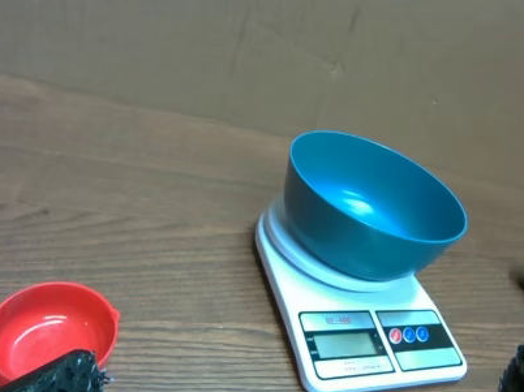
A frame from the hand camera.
(1) Left/right offset of the white scale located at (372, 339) with respect to the end effector (mm)?
Solution: The lateral move that lines the hand up with the white scale is 51 mm right.
(2) I'd like the distance from the camera to the white scale. In mm, please.
Solution: In camera coordinates, the white scale has a depth of 333 mm.
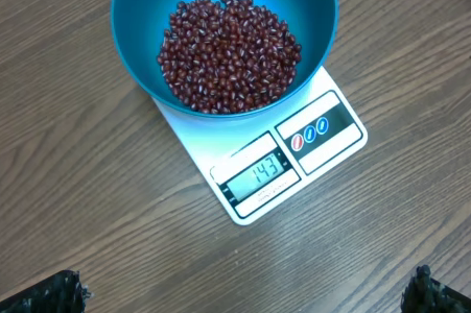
(3) Left/right offset of the white scale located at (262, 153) with respect to the end effector (mm)?
Solution: The lateral move that lines the hand up with the white scale is 13 mm right.
(4) I'd like the distance from the camera to the white scale. In mm, please.
Solution: In camera coordinates, the white scale has a depth of 315 mm.
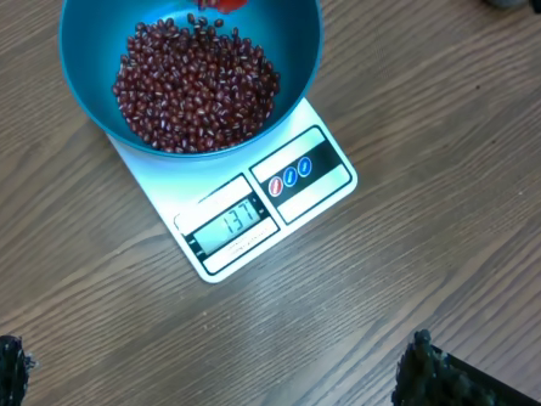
(5) Left/right offset of the blue bowl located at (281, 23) with respect to the end effector (mm)?
Solution: The lateral move that lines the hand up with the blue bowl is 46 mm right.
(6) I'd like the distance from the camera to the blue bowl. In mm, please.
Solution: In camera coordinates, the blue bowl has a depth of 292 mm.
